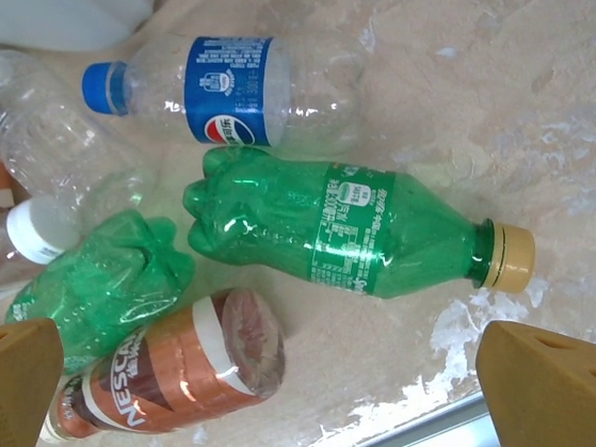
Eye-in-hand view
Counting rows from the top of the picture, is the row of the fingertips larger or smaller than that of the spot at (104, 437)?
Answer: smaller
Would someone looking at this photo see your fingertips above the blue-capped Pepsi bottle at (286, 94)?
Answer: no
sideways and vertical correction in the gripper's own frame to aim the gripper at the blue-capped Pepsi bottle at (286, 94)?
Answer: right: 0.7 cm, up: 2.2 cm
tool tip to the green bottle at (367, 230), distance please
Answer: 9.6 cm
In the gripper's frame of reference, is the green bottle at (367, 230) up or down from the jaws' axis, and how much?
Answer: down: 2.4 cm
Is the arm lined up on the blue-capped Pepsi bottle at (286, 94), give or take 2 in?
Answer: yes
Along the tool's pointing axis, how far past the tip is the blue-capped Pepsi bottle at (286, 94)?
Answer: 13.2 cm
